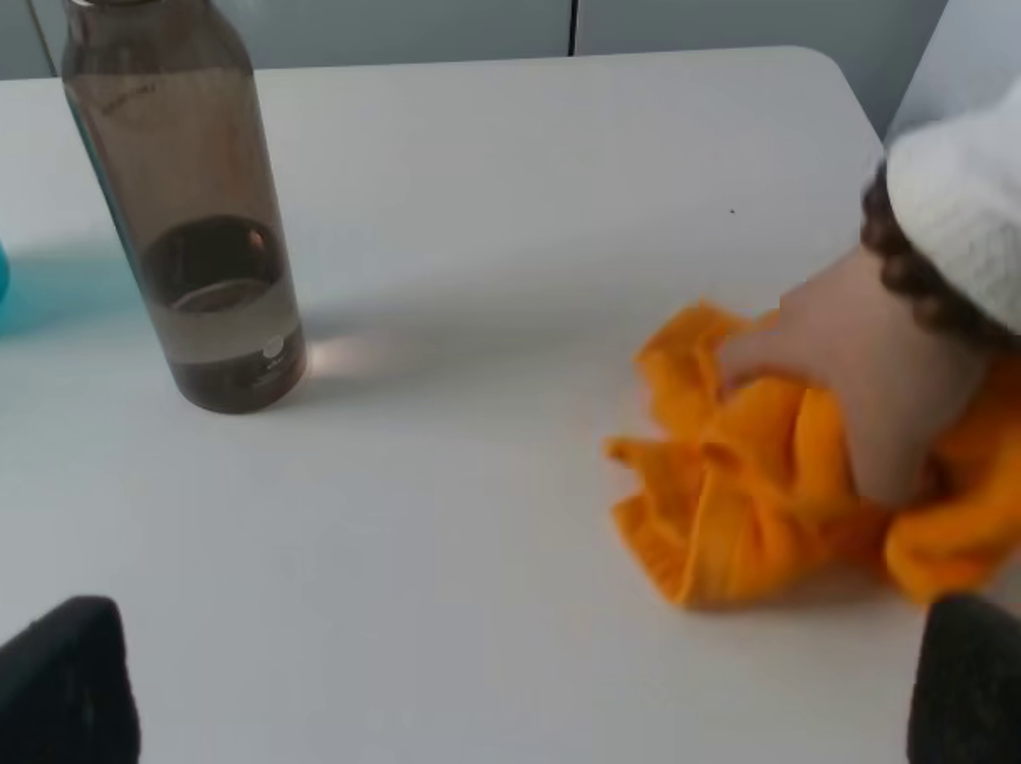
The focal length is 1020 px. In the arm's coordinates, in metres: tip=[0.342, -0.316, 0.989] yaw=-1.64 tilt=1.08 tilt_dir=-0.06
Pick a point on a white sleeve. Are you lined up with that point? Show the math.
White sleeve: at (963, 211)
Going straight down, the gripper lands: below the picture
Offset right in the picture ≈ 0.132 m
Offset up in the picture ≈ 0.159 m
Picture right, in the arm's axes = (cos(yaw), sin(yaw)) = (cos(-1.64), sin(-1.64)) = (-0.069, -0.998)
Picture up, in the arm's axes = (-sin(yaw), cos(yaw)) = (0.998, -0.069)
Move = offset right · picture right + offset up · picture up = 0.132 · (-0.069, -0.998) + 0.159 · (0.998, -0.069) = (0.150, -0.143) m
Target = tip + move = (0.342, -0.316) + (0.150, -0.143) = (0.492, -0.459) m
Length of the move = √(0.150² + (-0.143)²) = 0.207 m
Lined up (within 0.02 m)? 0.207 ≥ 0.02, so no
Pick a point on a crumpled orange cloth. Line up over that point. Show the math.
Crumpled orange cloth: at (751, 481)
Going straight down, the gripper lands: below the picture
Offset right in the picture ≈ 0.100 m
Offset up in the picture ≈ 0.153 m
Picture right, in the arm's axes = (cos(yaw), sin(yaw)) = (cos(-1.64), sin(-1.64)) = (-0.069, -0.998)
Picture up, in the arm's axes = (-sin(yaw), cos(yaw)) = (0.998, -0.069)
Move = offset right · picture right + offset up · picture up = 0.100 · (-0.069, -0.998) + 0.153 · (0.998, -0.069) = (0.146, -0.110) m
Target = tip + move = (0.342, -0.316) + (0.146, -0.110) = (0.488, -0.426) m
Length of the move = √(0.146² + (-0.110)²) = 0.183 m
Lined up to begin with (within 0.02 m)? 0.183 ≥ 0.02, so no
